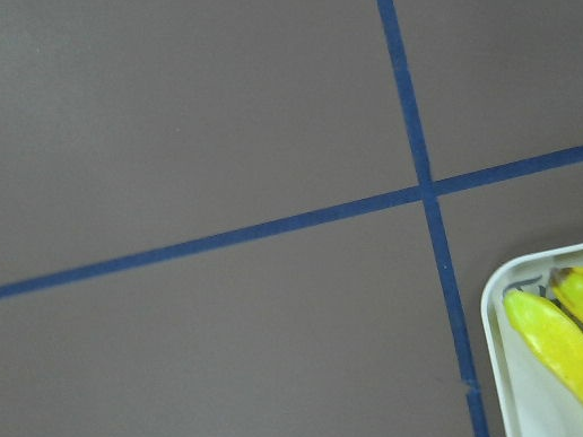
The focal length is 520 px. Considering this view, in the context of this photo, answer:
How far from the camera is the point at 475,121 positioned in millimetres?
348

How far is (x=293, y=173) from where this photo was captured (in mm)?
366

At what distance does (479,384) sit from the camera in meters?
0.354

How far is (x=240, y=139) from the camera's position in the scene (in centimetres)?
37.0

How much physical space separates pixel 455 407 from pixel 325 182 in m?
0.180

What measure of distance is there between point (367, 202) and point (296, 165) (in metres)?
0.056

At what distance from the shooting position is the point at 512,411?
1.143 feet

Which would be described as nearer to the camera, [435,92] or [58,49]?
[435,92]

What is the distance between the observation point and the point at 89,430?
0.394m

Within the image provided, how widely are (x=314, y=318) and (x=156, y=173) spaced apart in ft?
0.502

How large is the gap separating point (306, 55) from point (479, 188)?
147mm

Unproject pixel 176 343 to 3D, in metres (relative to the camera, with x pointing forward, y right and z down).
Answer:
(0.382, -0.083, 0.091)

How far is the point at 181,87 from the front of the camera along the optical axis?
37.4cm

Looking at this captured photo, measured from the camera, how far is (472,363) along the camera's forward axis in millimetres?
354

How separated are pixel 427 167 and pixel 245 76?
0.459 ft

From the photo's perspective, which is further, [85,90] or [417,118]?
[85,90]

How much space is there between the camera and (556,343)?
0.319m

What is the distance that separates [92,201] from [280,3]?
19.3cm

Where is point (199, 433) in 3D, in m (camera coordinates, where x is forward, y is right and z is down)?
(0.382, -0.068, 0.158)

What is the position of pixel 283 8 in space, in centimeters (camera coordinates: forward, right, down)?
(36.1, -0.6, -14.2)

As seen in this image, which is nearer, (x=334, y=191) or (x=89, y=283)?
(x=334, y=191)
